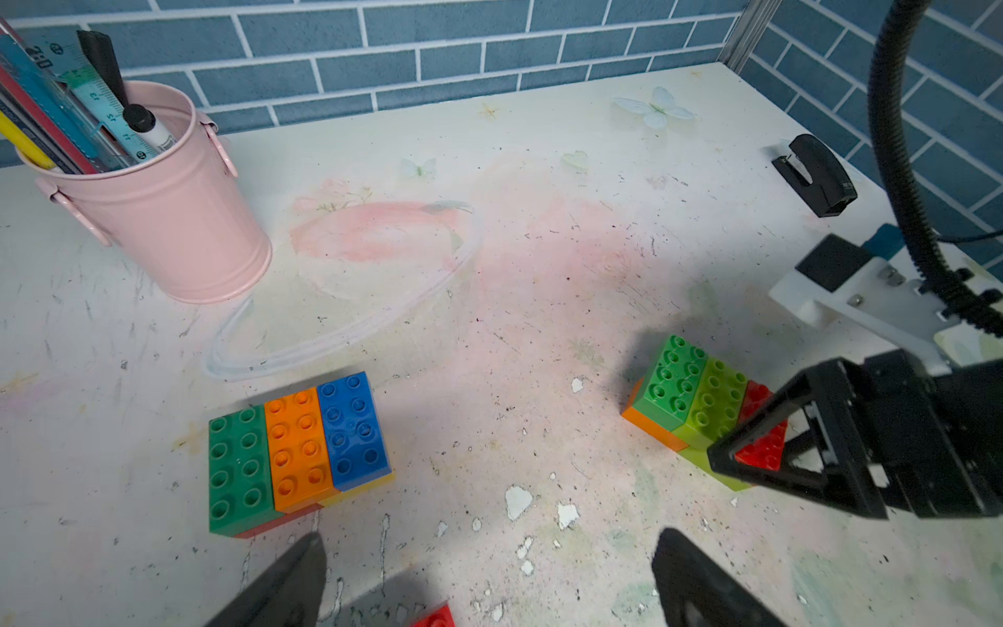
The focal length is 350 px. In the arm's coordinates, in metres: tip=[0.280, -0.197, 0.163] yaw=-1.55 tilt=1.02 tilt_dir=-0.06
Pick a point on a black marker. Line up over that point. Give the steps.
Black marker: pixel (147, 123)
Where the gripper would land: (461, 551)
Error right in the image ≈ -0.194 m
Error up in the image ≈ 0.199 m
Image right, in the arm's axes = (cos(yaw), sin(yaw)) = (cos(-1.55), sin(-1.55)) = (0.021, -1.000)
Image up, in the arm's axes = (-sin(yaw), cos(yaw)) = (1.000, 0.021)
Move = error right × image right + error up × image up = -0.194 × (0.021, -1.000) + 0.199 × (1.000, 0.021) = (0.195, 0.198) m
New position = tip + move = (0.280, -0.197) + (0.195, 0.198) = (0.475, 0.001) m
Distance to move = √(0.195² + 0.198²) = 0.278 m
Lined up before the move (within 0.02 m)? 0.278 ≥ 0.02, so no
